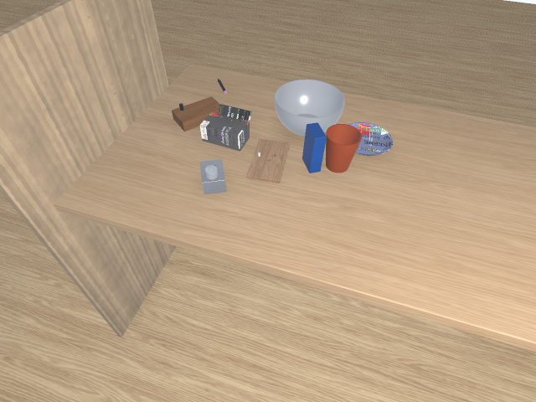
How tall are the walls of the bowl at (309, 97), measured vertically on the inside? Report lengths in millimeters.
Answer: 84mm
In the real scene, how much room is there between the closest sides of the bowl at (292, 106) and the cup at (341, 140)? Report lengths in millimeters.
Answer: 41mm
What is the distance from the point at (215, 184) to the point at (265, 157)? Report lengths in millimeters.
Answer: 157mm
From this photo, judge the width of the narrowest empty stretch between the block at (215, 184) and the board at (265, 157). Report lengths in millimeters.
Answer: 51mm
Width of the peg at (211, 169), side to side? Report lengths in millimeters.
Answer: 25mm
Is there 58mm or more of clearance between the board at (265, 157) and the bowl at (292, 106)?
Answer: no
